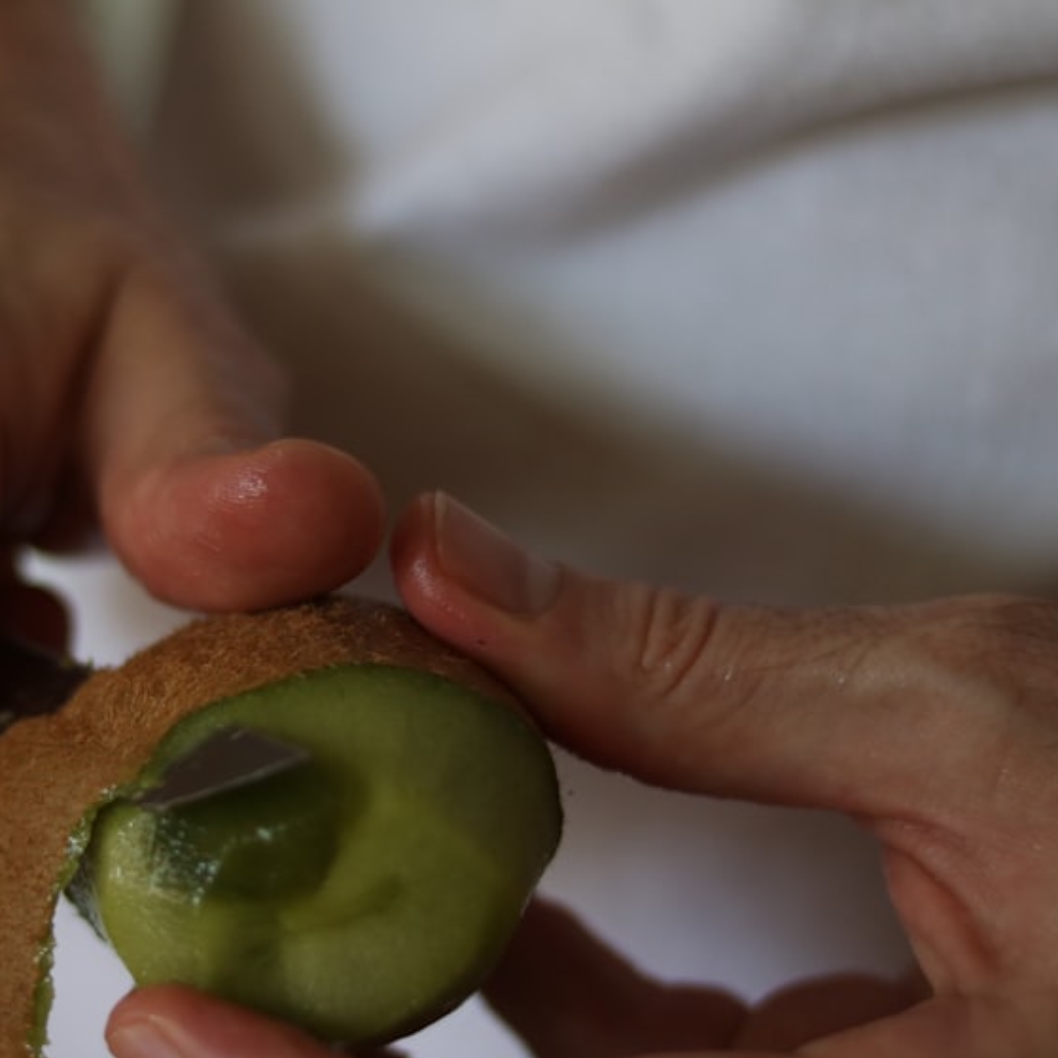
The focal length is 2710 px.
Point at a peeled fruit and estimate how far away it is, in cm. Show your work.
Position in the image: (334, 852)
Edges: (95, 924), (557, 788)
Span in pixels = √((557 − 95)² + (924 − 788)²) = 482 px
Physical span ≈ 5.2 cm
Distance from the camera = focal length × physical span ÷ span in pixels = 2710 × 5.2 ÷ 482 = 29.2 cm
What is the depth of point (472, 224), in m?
0.39
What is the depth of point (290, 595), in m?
0.32
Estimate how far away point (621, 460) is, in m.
0.40
